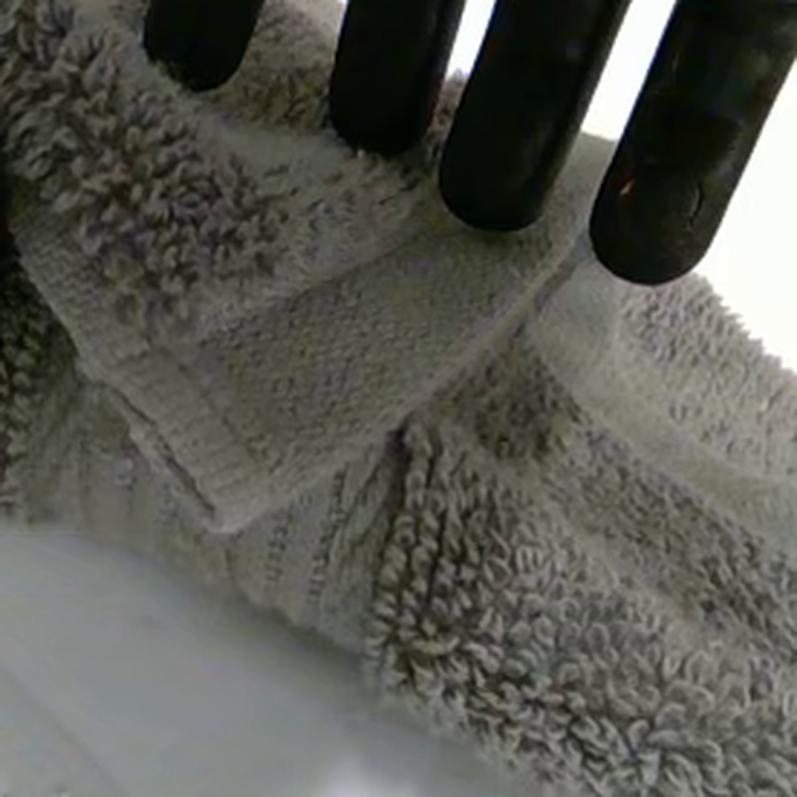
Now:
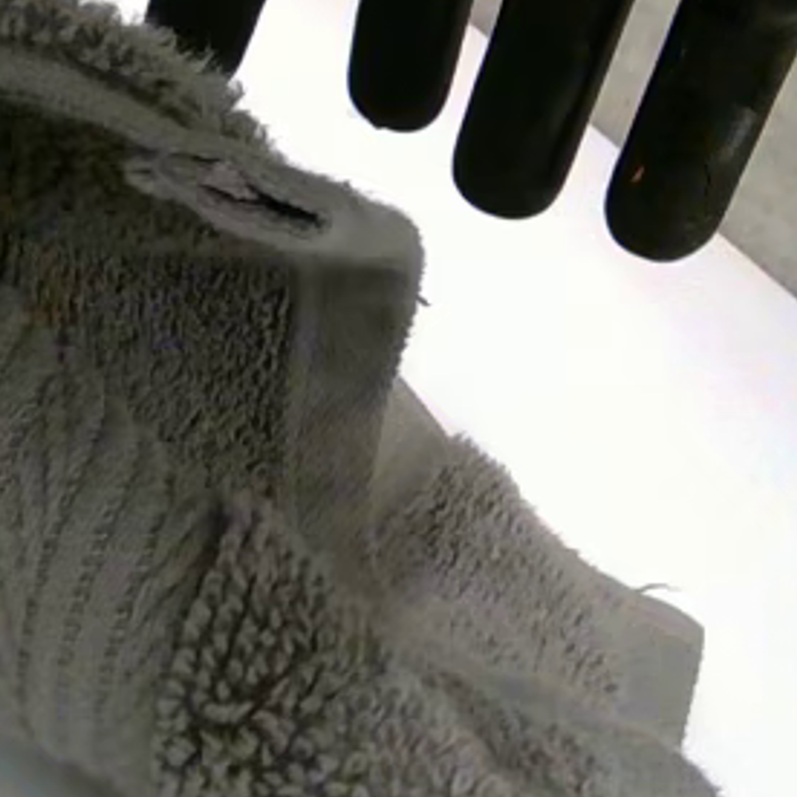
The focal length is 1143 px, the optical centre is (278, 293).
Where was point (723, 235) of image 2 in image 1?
out of view
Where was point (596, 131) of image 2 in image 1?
hidden
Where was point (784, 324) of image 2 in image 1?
out of view
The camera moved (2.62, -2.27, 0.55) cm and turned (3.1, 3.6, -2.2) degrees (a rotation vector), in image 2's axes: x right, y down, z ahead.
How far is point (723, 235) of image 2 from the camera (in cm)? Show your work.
In image 1: out of view, so can't triangulate
Estimated depth ≈ 56.4 cm
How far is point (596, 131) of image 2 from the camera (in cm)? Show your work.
In image 1: hidden, so can't triangulate
Estimated depth ≈ 57.5 cm
